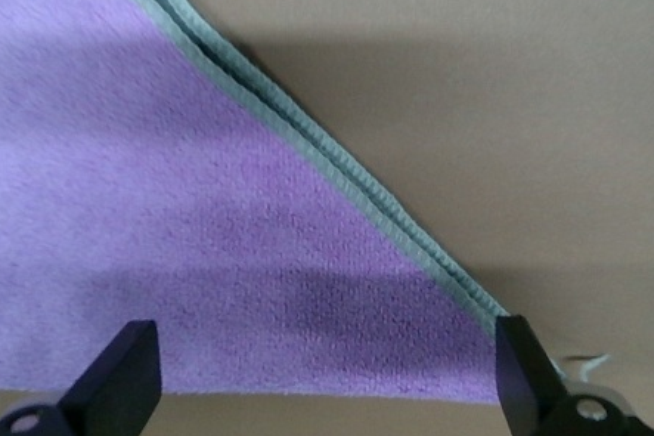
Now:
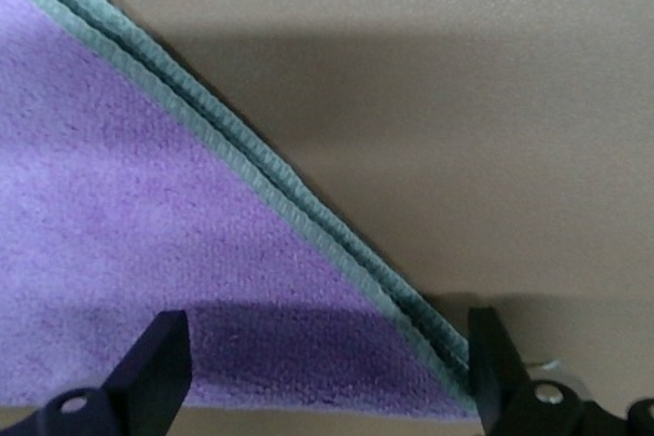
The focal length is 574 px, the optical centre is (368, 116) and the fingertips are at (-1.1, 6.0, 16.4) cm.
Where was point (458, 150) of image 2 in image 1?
[484, 139]
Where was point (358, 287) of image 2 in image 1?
[413, 260]
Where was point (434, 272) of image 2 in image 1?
[474, 247]
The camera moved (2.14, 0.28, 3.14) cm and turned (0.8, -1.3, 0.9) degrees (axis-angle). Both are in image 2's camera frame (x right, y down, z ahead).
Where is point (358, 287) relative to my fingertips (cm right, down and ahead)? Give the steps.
Same point in image 1: (413, 260)
Lens distortion: small
Corrected for the turn = (413, 260) rotated by (-0.8, 1.3, -0.9) degrees = (429, 268)
Shift in x = 429 − 358 = 71 px
Pixels from centre = 429 − 368 = 61 px
Depth = (focal length × move right − pixels from centre × move ahead) ÷ shift = (574 × 2.14 − 61 × 3.14) ÷ 71 = (1228.36 − 191.54) ÷ 71 = 1036.82 ÷ 71 = 14.6 cm
Right of the camera = (x − centre x) × depth ÷ focal length = (358 − 368) × 14.6 ÷ 574 = -0.3 cm
Down from the camera = (y − centre y) × depth ÷ focal length = (287 − 116) × 14.6 ÷ 574 = 4.3 cm
From the fingertips = (right, down, depth) − fingertips = (-0.3, 4.3, 14.6) − (-1.1, 6.0, 16.4) = (0.8, -1.7, -1.8) cm
Is that point where the fingertips would close? maybe
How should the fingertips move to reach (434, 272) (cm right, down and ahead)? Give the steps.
Same point in image 1: (474, 247)
Lens distortion: small
Corrected for the turn = (474, 247) rotated by (-0.8, 1.3, -0.9) degrees = (490, 254)
Shift in x = 490 − 434 = 56 px
Pixels from centre = 490 − 368 = 122 px
Depth = (focal length × move right − pixels from centre × move ahead) ÷ shift = (574 × 2.14 − 122 × 3.14) ÷ 56 = (1228.36 − 383.08) ÷ 56 = 845.28 ÷ 56 = 15.1 cm
Right of the camera = (x − centre x) × depth ÷ focal length = (434 − 368) × 15.1 ÷ 574 = 1.7 cm
Down from the camera = (y − centre y) × depth ÷ focal length = (272 − 116) × 15.1 ÷ 574 = 4.1 cm
From the fingertips = (right, down, depth) − fingertips = (1.7, 4.1, 15.1) − (-1.1, 6.0, 16.4) = (2.8, -1.9, -1.3) cm
Is that point where the fingertips would close? no
